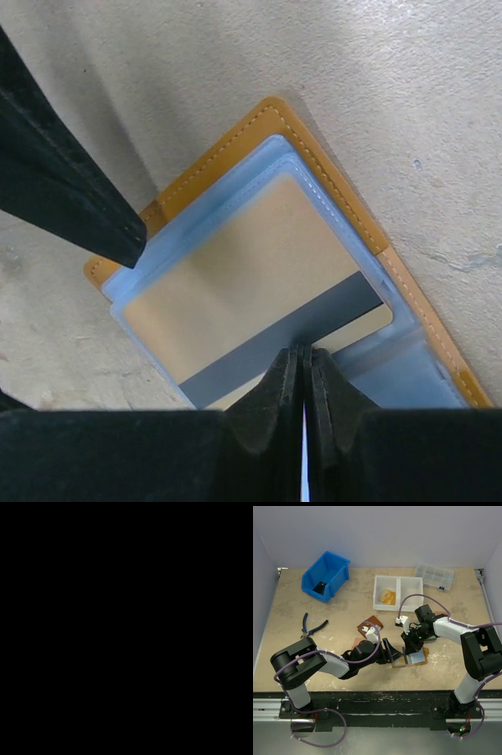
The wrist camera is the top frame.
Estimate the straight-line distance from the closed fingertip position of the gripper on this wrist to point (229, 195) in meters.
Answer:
0.060

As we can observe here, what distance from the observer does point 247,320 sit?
0.508 feet

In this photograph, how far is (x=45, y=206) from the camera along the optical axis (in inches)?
5.28

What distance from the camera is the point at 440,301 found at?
13.2 centimetres

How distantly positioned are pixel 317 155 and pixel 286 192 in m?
0.015

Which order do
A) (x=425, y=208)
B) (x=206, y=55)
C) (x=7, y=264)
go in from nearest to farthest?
1. (x=425, y=208)
2. (x=206, y=55)
3. (x=7, y=264)

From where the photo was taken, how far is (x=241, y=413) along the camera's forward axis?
8.6 centimetres

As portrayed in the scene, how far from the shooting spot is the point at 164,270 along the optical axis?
163 mm

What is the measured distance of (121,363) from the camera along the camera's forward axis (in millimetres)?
200

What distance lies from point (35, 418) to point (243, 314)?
119mm

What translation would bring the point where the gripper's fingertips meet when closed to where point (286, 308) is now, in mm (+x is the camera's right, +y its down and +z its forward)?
(-5, -19, 2)

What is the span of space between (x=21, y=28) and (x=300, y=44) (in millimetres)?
114

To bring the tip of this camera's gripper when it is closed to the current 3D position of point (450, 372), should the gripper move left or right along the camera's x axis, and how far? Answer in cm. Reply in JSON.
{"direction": "right", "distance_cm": 4.3}

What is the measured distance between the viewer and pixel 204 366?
6.61 inches

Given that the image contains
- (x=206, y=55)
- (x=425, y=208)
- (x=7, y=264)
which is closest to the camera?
(x=425, y=208)

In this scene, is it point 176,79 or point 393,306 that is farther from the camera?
point 176,79

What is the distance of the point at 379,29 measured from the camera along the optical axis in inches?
4.92

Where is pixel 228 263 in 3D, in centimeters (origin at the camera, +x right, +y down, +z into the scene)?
(-0.7, 0.4, 15.1)

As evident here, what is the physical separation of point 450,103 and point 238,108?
0.066 meters

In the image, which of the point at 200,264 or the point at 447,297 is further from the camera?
the point at 200,264

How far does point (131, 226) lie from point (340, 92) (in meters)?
0.072

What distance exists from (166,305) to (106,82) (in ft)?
0.272

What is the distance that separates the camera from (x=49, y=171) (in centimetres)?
12.3

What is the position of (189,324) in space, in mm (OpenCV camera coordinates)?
(-22, 26, 165)

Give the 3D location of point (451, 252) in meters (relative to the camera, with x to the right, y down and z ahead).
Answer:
(0.059, 0.000, 0.128)

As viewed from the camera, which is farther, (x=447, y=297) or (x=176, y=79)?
(x=176, y=79)

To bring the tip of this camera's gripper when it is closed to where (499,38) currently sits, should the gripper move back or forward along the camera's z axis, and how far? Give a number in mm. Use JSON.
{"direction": "back", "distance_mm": 33}
